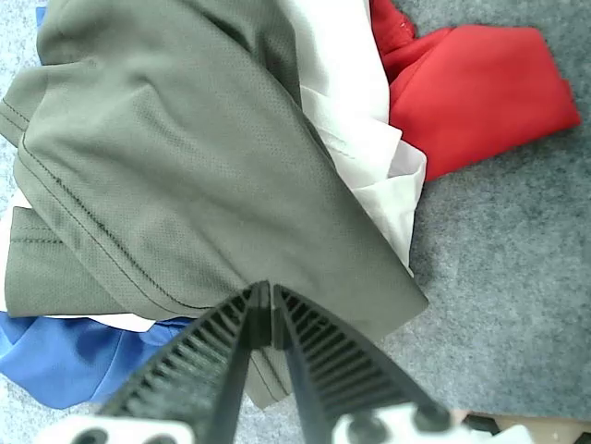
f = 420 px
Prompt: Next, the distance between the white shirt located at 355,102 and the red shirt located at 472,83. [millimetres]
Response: 55 mm.

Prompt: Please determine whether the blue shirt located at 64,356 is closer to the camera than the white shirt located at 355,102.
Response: Nope.

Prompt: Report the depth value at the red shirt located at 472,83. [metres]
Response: 0.188 m.

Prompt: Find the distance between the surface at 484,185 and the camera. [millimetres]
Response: 214 mm.

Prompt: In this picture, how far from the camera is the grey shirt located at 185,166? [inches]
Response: 7.1 in.

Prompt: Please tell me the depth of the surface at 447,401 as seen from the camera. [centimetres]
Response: 22.2 cm.

